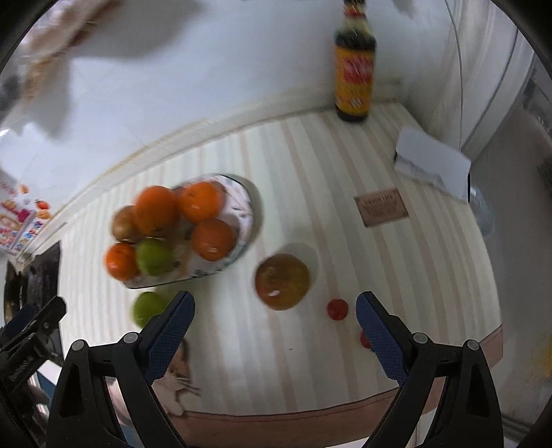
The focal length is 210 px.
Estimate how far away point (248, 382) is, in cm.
22.6
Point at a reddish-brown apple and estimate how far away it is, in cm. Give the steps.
Location: (282, 281)
Edges: (261, 301), (301, 261)
Span in the image = sqrt((301 - 261)^2 + (301 - 261)^2) = 57 px
True span ≈ 6.0 cm
Distance = focal length * true span / span in the image = 210 * 6.0 / 57 = 22.1 cm
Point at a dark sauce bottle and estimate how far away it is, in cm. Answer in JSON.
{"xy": [355, 69], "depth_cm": 22.1}
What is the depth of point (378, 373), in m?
0.20
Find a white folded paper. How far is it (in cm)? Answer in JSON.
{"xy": [433, 163], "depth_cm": 25.2}
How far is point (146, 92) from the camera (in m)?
0.24
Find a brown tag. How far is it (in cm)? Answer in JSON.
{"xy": [381, 206], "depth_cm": 27.1}
